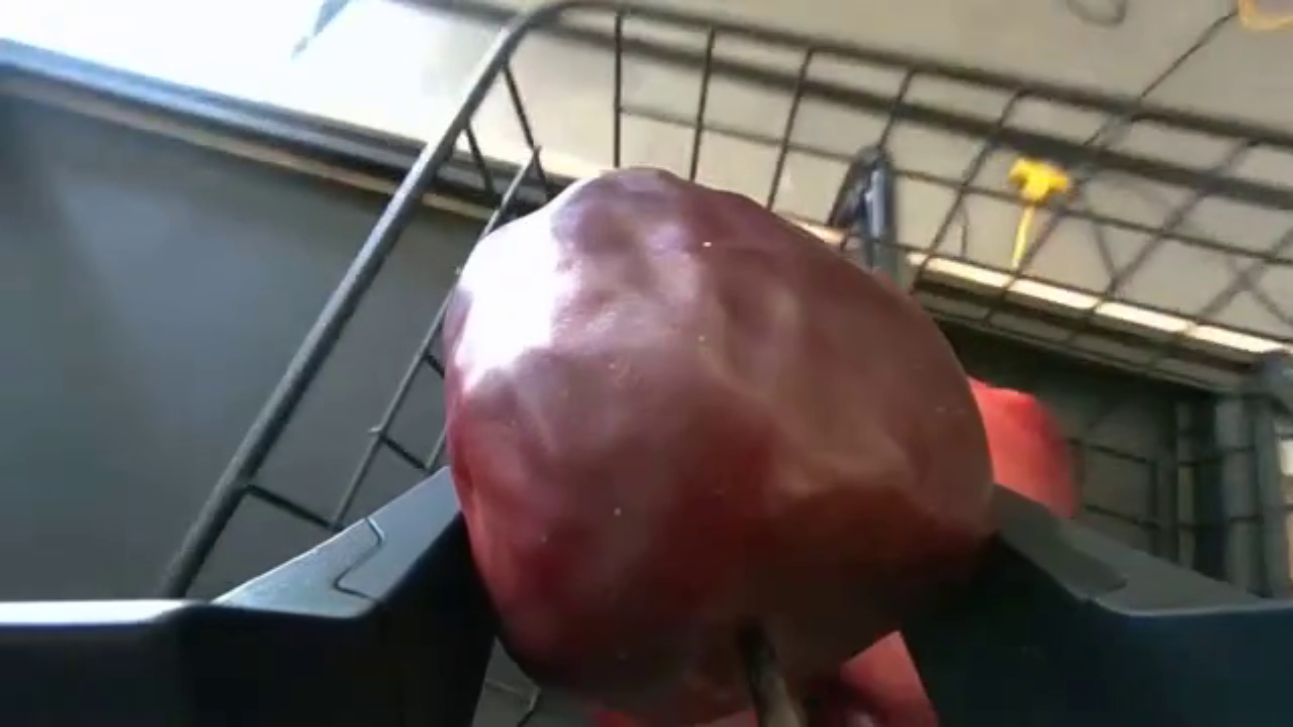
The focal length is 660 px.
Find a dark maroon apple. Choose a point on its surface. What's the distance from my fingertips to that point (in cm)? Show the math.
Where the fingertips would meet: at (707, 470), depth ≈ 10.9 cm
Dark maroon apple: at (706, 445), depth ≈ 6.0 cm
Forward = object depth − fingertip depth = 6.0 − 10.9 = -4.9 cm
Right of the fingertips ≈ -0.5 cm
Down from the fingertips ≈ -1.1 cm
Distance = √(forward² + right² + down²) = √((-4.9)² + (-0.5)² + (-1.1)²) = 5.0 cm
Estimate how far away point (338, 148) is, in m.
0.32
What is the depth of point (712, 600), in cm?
6.4
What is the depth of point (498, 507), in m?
0.07
